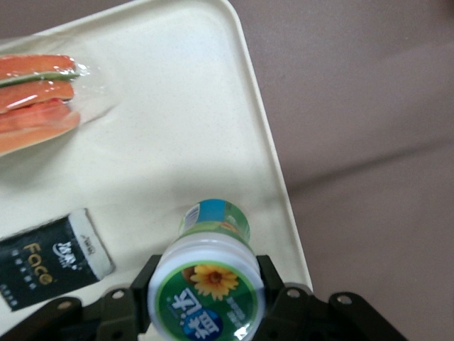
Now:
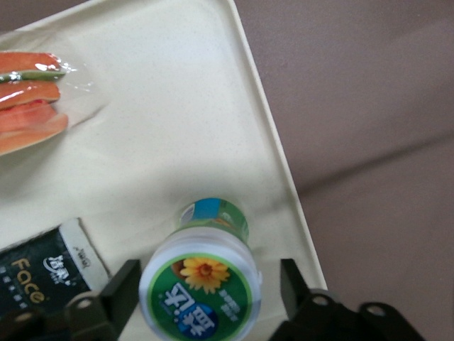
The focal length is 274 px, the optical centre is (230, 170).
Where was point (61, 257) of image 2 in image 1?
[69, 243]
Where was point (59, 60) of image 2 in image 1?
[75, 63]
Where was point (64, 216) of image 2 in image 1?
[72, 206]
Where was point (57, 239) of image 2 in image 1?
[66, 226]
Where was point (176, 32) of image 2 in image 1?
[184, 42]
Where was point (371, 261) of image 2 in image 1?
[353, 260]
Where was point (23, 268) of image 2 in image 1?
[34, 252]
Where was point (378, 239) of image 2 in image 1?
[361, 240]
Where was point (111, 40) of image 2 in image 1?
[123, 46]
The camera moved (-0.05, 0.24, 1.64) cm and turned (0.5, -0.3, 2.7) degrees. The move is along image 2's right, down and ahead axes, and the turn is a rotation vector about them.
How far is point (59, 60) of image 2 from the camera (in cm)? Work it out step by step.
Same point in image 1: (75, 63)
Lens distortion: small
Without the rotation = (75, 63) rotated by (-0.5, 0.3, -2.7) degrees = (73, 73)
Disparity in x = 73 - 59 = 14 px
Pixels from centre = 73 - 230 = -157 px
Depth = (focal length · move right - pixels from centre · move ahead) / disparity = (274 · (-0.05) - (-157) · 1.64) / 14 = (-13.7 - (-257.48)) / 14 = 243.78 / 14 = 17.4 cm
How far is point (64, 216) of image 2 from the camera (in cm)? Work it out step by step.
Same point in image 1: (72, 206)
Lens distortion: small
Without the rotation = (72, 206) rotated by (-0.5, 0.3, -2.7) degrees = (76, 216)
Disparity in x = 76 - 64 = 12 px
Pixels from centre = 76 - 230 = -154 px
Depth = (focal length · move right - pixels from centre · move ahead) / disparity = (274 · (-0.05) - (-154) · 1.64) / 12 = (-13.7 - (-252.56)) / 12 = 238.86 / 12 = 19.9 cm
